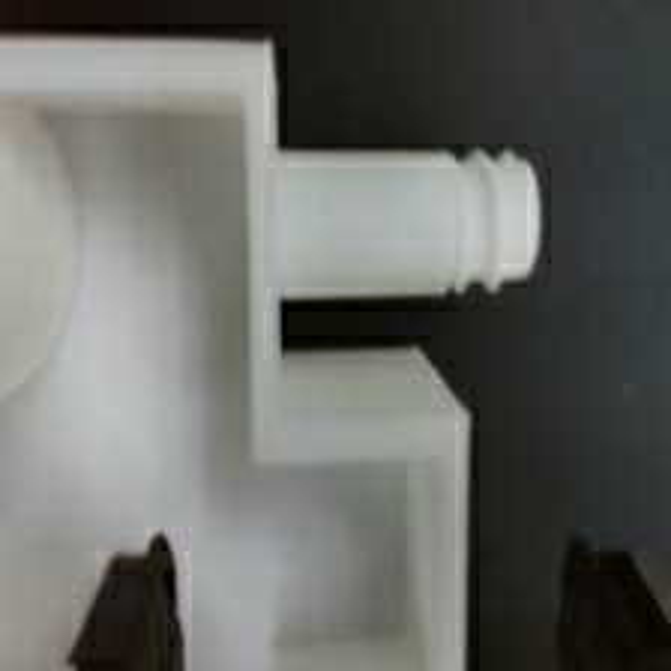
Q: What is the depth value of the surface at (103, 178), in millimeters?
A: 92 mm
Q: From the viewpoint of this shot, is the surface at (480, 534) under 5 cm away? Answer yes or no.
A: no
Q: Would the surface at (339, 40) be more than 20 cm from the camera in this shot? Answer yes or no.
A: no
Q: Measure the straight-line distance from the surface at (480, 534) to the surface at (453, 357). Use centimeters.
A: 2.4 cm
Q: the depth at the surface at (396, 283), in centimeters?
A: 8.4 cm
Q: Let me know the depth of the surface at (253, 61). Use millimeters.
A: 69 mm
